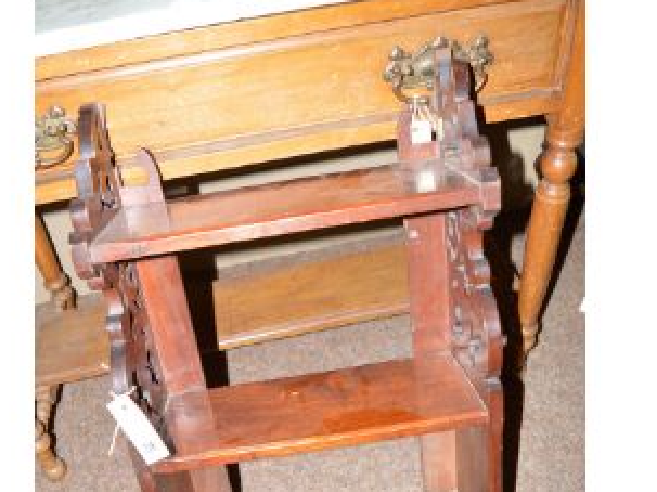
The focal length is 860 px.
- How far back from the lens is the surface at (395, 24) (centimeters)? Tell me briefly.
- The surface at (395, 24) is at a depth of 105.4 cm.
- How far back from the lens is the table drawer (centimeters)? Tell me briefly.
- The table drawer is at a depth of 107.7 cm.
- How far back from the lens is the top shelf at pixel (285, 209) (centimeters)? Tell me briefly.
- The top shelf at pixel (285, 209) is at a depth of 94.1 cm.
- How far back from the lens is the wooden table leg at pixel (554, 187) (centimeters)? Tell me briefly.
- The wooden table leg at pixel (554, 187) is at a depth of 125.3 cm.
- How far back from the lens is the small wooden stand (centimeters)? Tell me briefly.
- The small wooden stand is at a depth of 110.8 cm.
